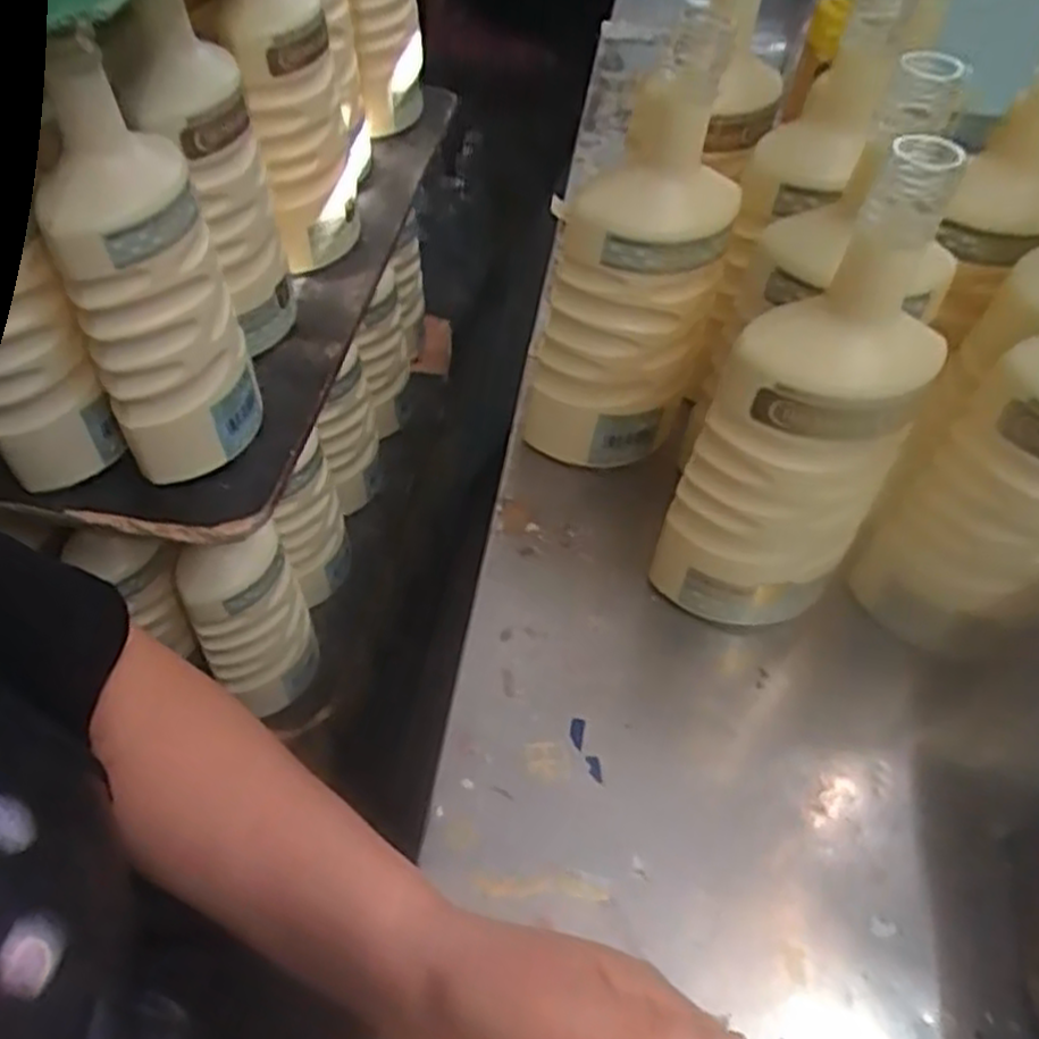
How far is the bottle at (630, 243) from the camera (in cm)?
50.0
